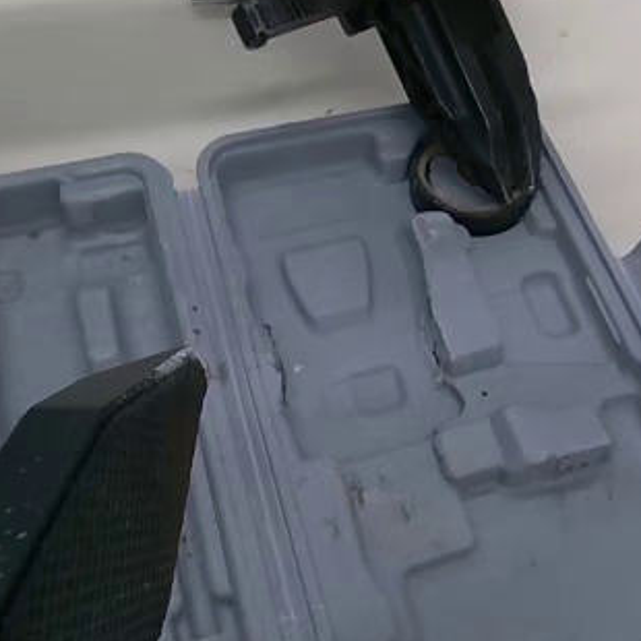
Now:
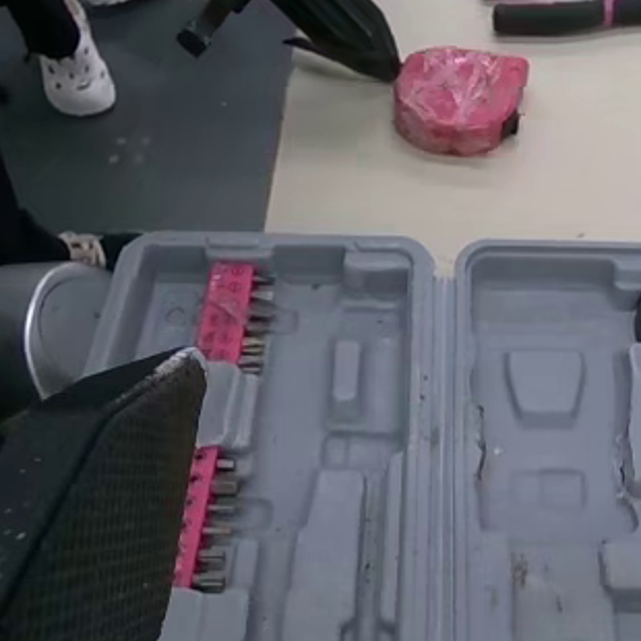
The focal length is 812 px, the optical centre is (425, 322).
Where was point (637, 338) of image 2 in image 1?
[417, 208]
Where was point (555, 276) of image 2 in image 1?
[312, 161]
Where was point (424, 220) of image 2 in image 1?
[147, 129]
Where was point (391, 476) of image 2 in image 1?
hidden
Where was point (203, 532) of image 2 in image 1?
out of view
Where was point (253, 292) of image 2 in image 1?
out of view
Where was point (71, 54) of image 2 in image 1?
out of view
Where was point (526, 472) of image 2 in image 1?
[334, 383]
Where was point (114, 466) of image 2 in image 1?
on the gripper
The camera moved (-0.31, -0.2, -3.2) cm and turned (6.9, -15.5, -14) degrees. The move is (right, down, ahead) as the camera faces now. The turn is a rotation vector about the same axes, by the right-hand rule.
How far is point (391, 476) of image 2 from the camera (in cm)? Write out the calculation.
Same point in image 1: hidden, so can't triangulate
Depth ≈ 25.7 cm
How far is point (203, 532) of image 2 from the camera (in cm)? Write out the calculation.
Same point in image 1: out of view, so can't triangulate
Depth ≈ 24.7 cm
